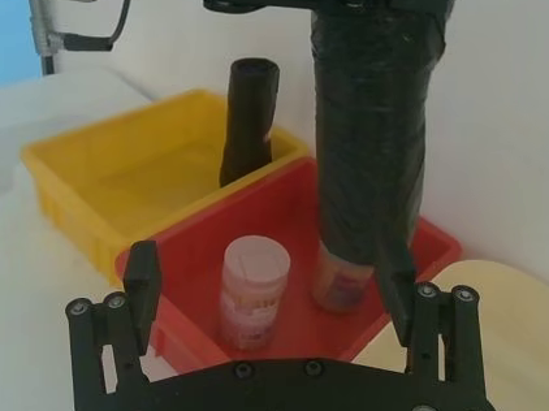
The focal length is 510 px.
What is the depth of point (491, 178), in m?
0.421
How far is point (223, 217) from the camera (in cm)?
44.8
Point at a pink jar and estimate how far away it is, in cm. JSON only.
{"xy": [258, 262], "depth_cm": 37.3}
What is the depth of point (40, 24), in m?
0.243
